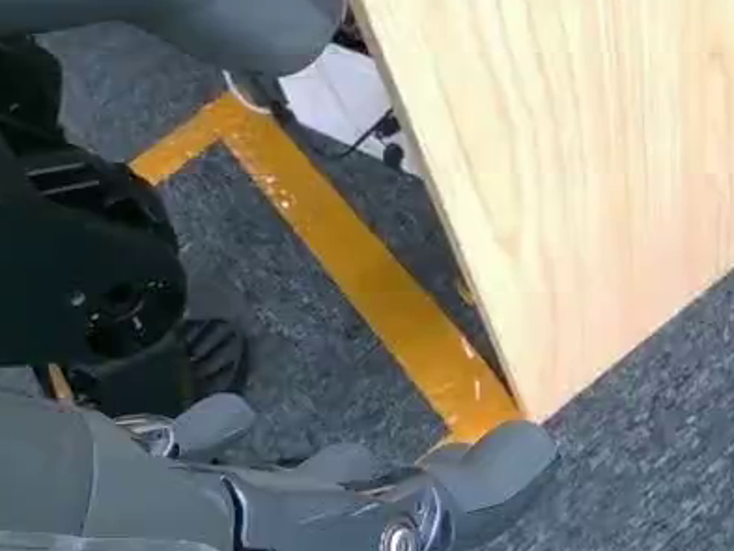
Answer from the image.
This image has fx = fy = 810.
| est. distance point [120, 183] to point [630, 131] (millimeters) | 276 |
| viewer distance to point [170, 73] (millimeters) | 1013 |
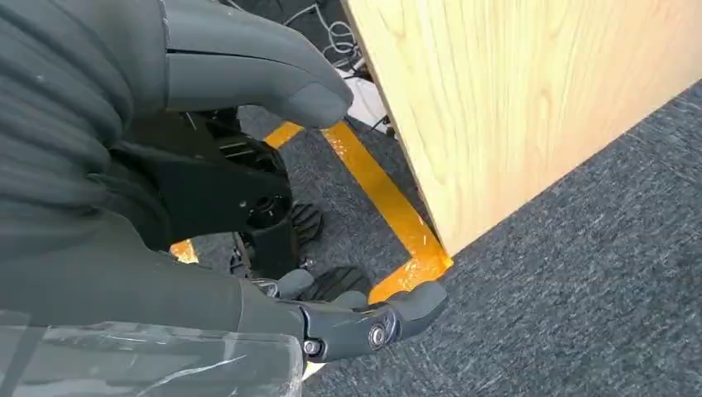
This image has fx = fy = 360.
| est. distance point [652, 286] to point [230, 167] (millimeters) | 613 |
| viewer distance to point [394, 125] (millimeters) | 343 |
